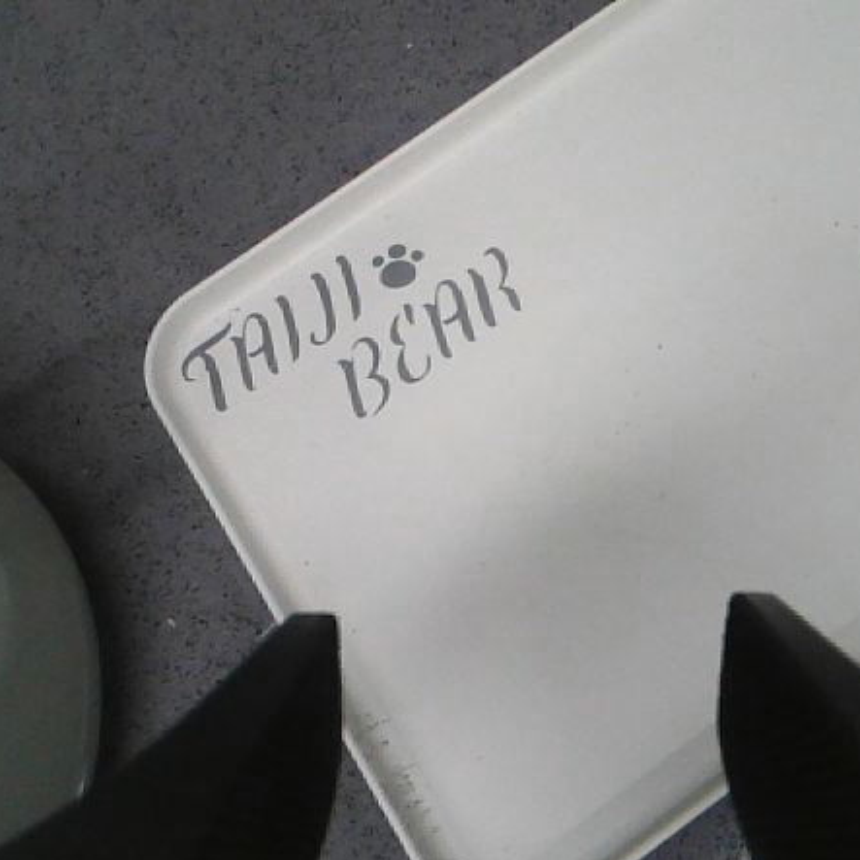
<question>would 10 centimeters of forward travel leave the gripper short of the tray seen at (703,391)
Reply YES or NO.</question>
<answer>YES</answer>
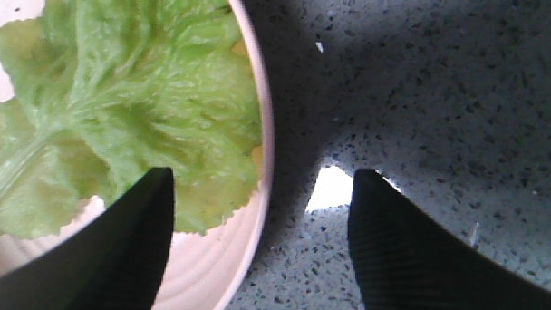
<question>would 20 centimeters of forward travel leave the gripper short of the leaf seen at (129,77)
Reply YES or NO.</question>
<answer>NO</answer>
